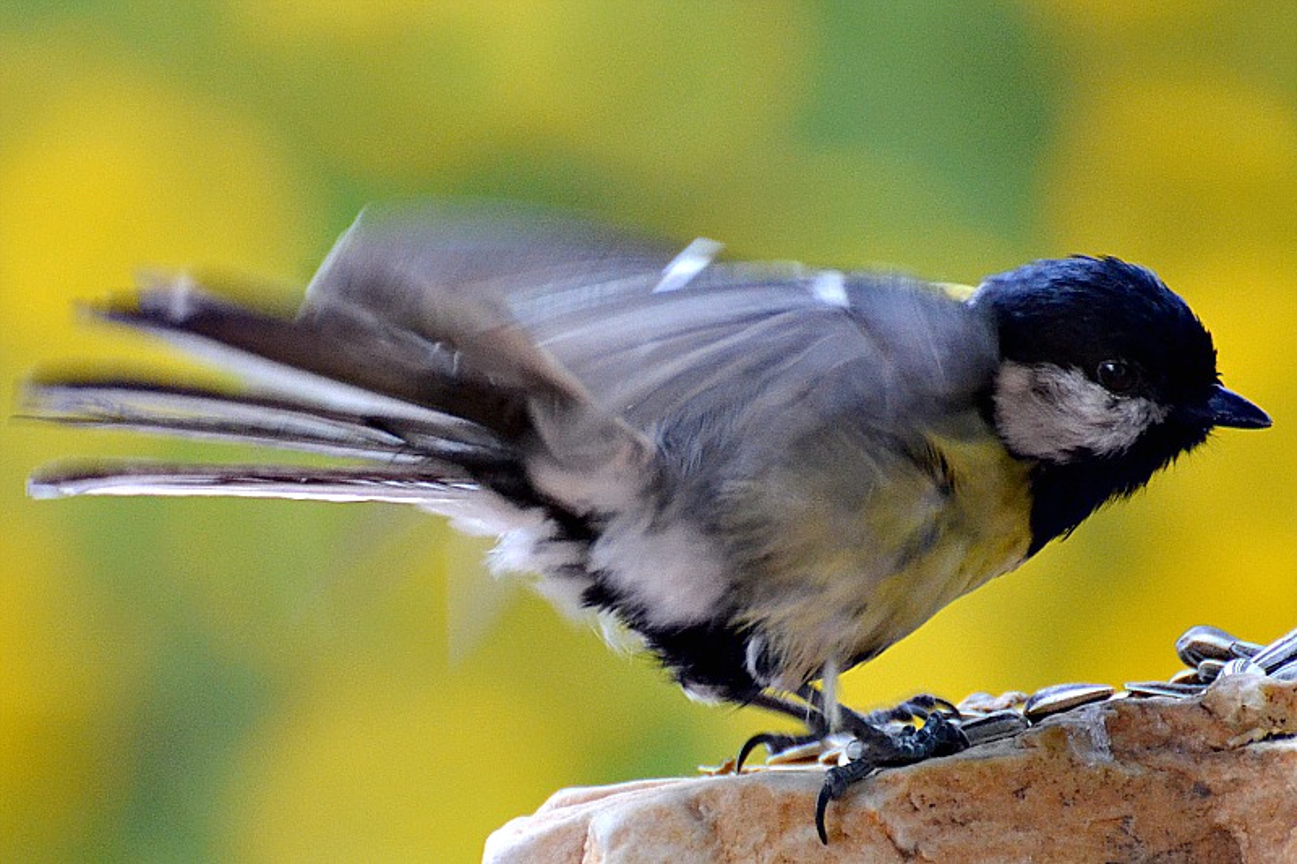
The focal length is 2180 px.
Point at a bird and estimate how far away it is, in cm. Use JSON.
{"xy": [676, 427], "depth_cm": 24.3}
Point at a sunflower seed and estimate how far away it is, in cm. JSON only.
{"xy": [1064, 699], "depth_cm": 24.0}
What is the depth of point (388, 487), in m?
0.24
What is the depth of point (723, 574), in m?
0.24
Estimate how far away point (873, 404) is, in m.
0.24
